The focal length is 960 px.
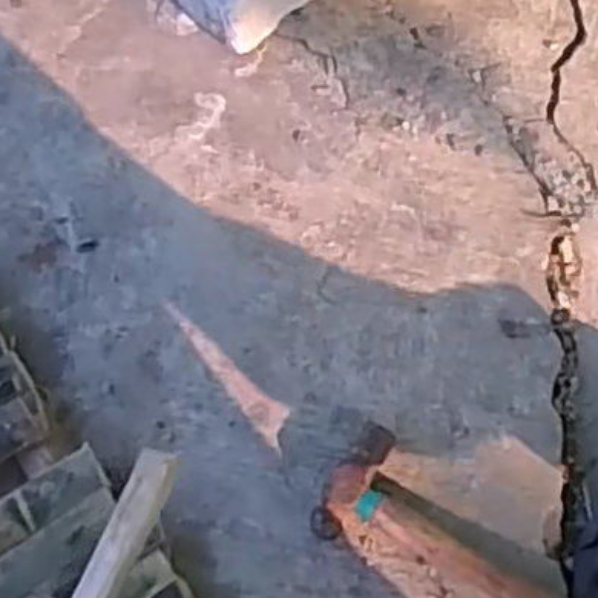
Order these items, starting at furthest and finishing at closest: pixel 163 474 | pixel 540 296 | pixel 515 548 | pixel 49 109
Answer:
pixel 49 109 > pixel 540 296 > pixel 515 548 > pixel 163 474

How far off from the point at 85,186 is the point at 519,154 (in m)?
0.354

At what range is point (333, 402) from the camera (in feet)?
2.286

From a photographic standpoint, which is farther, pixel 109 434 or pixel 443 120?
pixel 443 120

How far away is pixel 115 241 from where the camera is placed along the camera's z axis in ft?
2.504

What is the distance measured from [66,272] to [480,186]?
0.329 metres

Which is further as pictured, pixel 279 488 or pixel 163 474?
pixel 279 488

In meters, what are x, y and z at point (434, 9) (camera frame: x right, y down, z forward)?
(0.119, -0.255, 0.820)

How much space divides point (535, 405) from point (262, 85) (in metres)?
0.348

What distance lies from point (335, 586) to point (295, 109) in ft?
1.225

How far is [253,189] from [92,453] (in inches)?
9.26

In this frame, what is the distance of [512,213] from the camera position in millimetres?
742

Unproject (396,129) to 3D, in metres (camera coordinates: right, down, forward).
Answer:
(0.080, -0.140, 0.780)

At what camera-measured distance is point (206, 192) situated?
0.773m

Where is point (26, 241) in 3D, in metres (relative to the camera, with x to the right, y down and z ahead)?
(-0.213, -0.047, 0.770)

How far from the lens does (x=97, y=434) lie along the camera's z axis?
2.285ft

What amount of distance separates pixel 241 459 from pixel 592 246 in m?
0.309

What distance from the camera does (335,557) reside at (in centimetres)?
65.9

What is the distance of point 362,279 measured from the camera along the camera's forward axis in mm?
732

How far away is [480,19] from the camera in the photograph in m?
0.813

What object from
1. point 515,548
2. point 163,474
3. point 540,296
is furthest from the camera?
point 540,296

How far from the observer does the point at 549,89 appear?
782 millimetres

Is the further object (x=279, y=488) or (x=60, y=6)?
(x=60, y=6)
